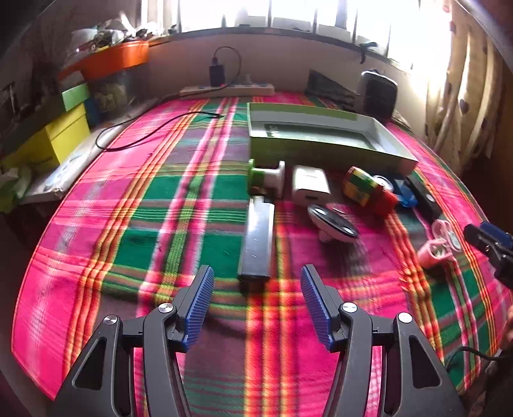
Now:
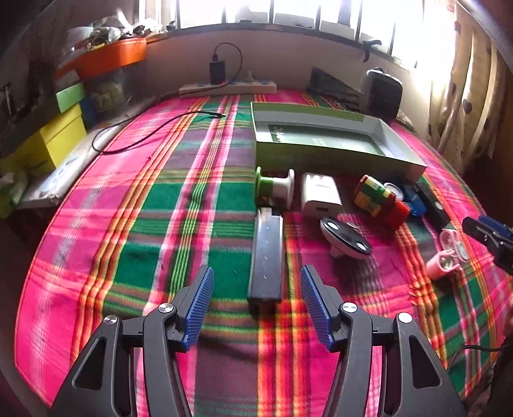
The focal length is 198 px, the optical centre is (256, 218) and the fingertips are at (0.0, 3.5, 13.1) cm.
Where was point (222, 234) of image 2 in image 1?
[217, 219]
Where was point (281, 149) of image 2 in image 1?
[275, 144]
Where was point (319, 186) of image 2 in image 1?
[308, 177]
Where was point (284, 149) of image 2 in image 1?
[277, 143]
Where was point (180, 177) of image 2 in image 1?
[179, 171]
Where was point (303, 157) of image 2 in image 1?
[296, 152]
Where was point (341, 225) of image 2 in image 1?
[330, 213]
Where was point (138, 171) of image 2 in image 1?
[140, 166]
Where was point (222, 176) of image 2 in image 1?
[218, 169]
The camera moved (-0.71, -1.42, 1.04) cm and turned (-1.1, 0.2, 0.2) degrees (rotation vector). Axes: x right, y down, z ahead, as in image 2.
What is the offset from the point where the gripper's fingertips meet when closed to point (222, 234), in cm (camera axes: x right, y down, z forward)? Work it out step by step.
Match in image 1: (217, 219)
Lens distortion: small
With the camera's turn undone = (217, 219) rotated by (1.1, -0.2, -0.2) degrees = (216, 215)
Shift in y = 215 - 234 = -19 px
Pixels from centre = 215 - 218 = -3 px
Depth = (focal length * move down - pixels from centre * move ahead) / shift = (198 * (-1.42) - (-3) * 1.04) / (-19) = (-281.16 - (-3.12)) / (-19) = -278.04 / (-19) = 14.6 cm
Right of the camera = (x - centre x) * depth / focal length = (222 - 256) * 14.6 / 198 = -2.5 cm
Down from the camera = (y - centre y) * depth / focal length = (234 - 218) * 14.6 / 198 = 1.2 cm
From the fingertips = (right, down, depth) - fingertips = (-2.5, 1.2, 14.6) - (0.0, 3.5, 13.1) = (-2.5, -2.3, 1.5) cm
Would the fingertips close on that exact spot? no
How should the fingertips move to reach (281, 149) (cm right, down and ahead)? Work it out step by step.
Match in image 1: (275, 144)
Lens distortion: small
With the camera's turn undone = (275, 144) rotated by (1.1, -0.2, -0.2) degrees = (274, 140)
Shift in y = 140 - 149 = -9 px, too small to triangulate
Depth by eye: about 18.3 cm
Right of the camera: about 2.5 cm
Down from the camera: about -6.6 cm
From the fingertips = (right, down, depth) - fingertips = (2.5, -6.6, 18.3) - (0.0, 3.5, 13.1) = (2.5, -10.1, 5.2) cm
Would the fingertips close on that exact spot? no
